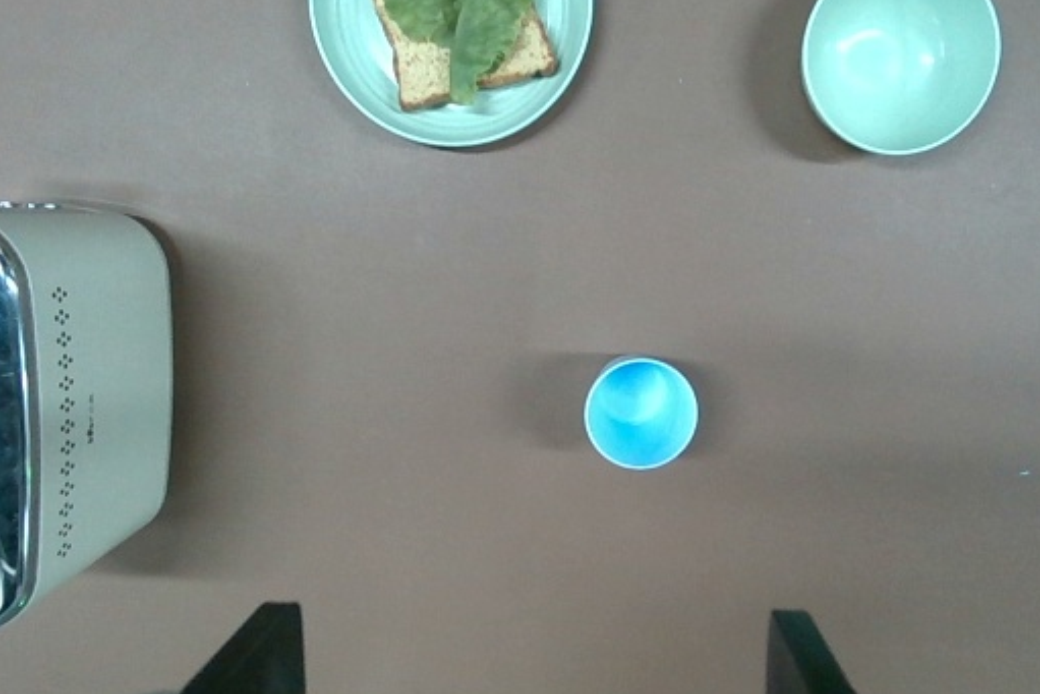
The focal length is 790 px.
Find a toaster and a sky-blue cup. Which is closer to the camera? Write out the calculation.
Toaster: at (47, 294), depth ≈ 45.0 cm
Sky-blue cup: at (642, 406), depth ≈ 61.0 cm
Compare the depths: 45.0 < 61.0
Closer: toaster
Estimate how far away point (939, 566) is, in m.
0.649
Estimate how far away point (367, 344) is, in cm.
61.3
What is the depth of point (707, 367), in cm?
62.0
